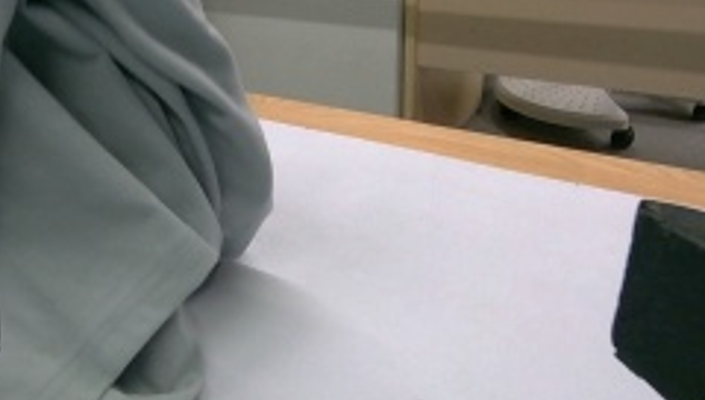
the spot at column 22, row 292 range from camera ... 208 millimeters
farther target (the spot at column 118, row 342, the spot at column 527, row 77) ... the spot at column 527, row 77
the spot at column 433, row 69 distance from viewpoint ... 1665 millimeters
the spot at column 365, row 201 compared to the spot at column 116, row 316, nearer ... the spot at column 116, row 316
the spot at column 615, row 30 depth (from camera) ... 1341 millimeters
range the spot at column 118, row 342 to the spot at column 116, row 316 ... 9 millimeters
